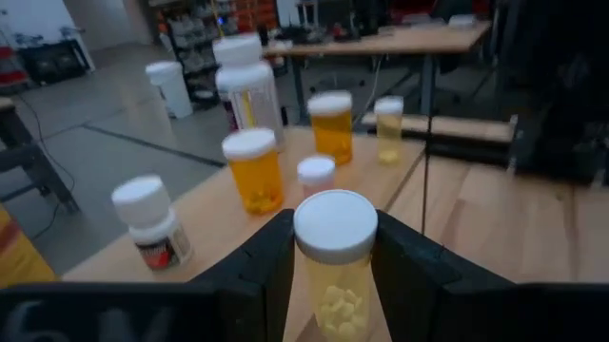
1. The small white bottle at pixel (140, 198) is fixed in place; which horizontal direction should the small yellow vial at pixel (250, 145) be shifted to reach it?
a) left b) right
a
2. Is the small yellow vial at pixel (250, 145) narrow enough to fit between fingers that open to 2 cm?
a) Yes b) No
b
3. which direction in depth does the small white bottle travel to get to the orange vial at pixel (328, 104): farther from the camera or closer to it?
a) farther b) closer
a
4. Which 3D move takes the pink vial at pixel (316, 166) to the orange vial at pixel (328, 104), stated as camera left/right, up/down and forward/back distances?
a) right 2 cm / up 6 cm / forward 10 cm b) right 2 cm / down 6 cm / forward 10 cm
a
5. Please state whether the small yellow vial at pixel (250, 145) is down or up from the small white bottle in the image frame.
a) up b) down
a
